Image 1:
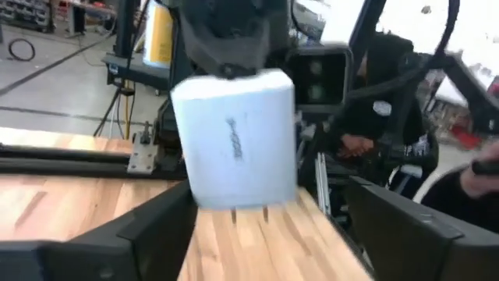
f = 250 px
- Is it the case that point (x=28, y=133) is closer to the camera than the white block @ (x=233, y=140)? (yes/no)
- No.
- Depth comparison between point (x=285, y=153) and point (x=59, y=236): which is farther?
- Point (x=59, y=236).
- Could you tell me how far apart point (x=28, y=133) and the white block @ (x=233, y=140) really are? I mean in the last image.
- 28 inches.
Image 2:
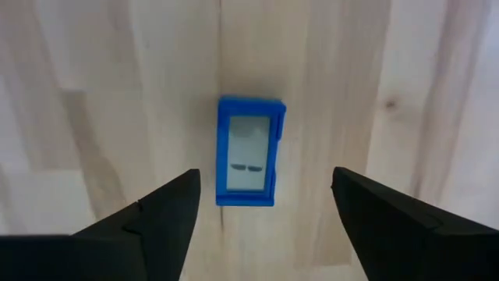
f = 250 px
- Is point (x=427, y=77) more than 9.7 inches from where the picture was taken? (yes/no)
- No.
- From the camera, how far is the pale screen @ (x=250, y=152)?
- 6 inches.
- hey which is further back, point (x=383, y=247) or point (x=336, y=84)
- Point (x=336, y=84).
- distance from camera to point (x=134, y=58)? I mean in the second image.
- 6 inches.
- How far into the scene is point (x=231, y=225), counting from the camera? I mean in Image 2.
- 7 inches.
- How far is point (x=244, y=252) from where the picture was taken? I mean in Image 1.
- 17 inches.
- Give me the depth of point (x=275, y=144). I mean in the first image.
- 3 inches.
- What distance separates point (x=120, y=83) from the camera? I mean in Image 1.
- 36 inches.
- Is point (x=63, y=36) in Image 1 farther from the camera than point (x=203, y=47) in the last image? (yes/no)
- Yes.
